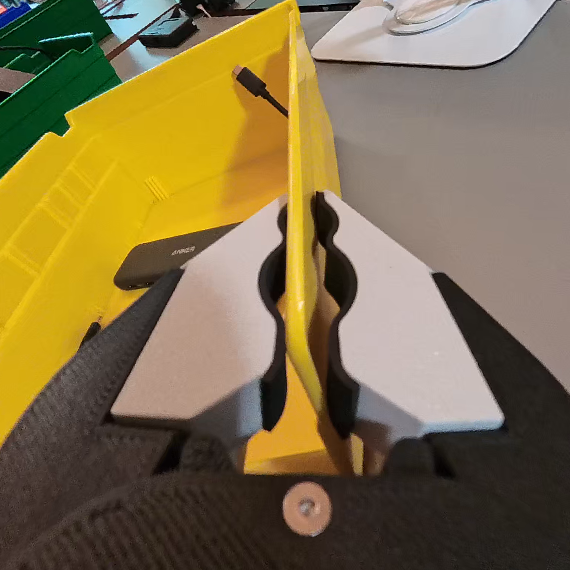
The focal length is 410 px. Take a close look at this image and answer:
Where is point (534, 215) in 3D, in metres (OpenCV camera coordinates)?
(0.137, -0.040, 0.209)

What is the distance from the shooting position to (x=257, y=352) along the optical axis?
0.08 metres

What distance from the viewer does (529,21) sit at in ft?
0.94

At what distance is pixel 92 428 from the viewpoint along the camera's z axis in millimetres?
68

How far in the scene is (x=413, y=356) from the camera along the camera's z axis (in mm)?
75

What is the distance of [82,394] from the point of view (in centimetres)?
7.3

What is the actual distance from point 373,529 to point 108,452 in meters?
0.04

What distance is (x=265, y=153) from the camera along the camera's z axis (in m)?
0.34

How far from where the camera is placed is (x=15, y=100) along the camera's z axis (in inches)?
18.24

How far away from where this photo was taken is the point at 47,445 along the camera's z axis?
0.219ft

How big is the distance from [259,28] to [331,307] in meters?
0.24

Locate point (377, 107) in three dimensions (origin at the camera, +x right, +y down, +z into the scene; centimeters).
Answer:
(8.0, -15.3, 32.1)

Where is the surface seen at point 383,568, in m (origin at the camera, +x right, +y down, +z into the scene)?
(0.011, 0.030, 0.050)

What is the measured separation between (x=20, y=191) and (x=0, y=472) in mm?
257

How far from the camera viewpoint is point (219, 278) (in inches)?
3.69
